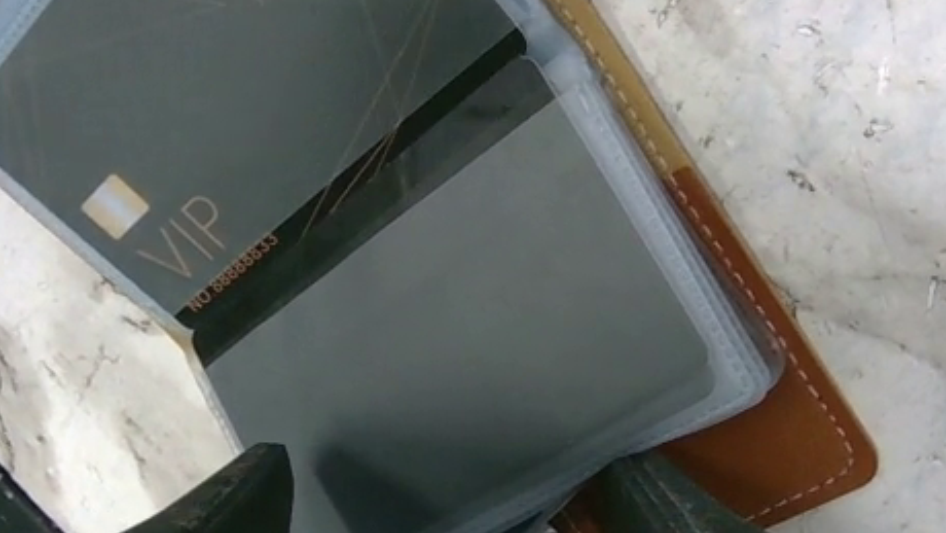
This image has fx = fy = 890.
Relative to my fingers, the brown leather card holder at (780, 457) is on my right.
